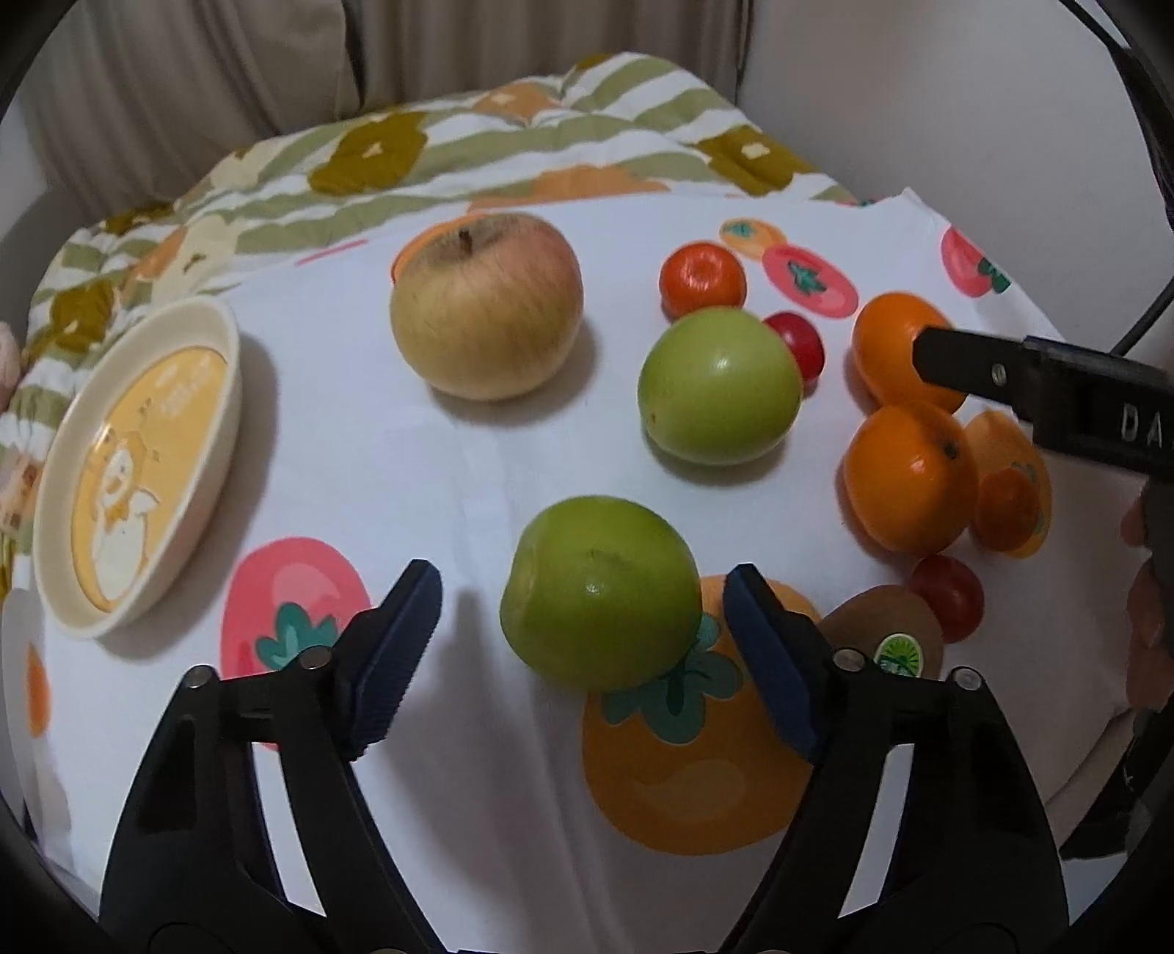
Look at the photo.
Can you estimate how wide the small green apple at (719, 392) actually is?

Best guess: 5.1 cm.

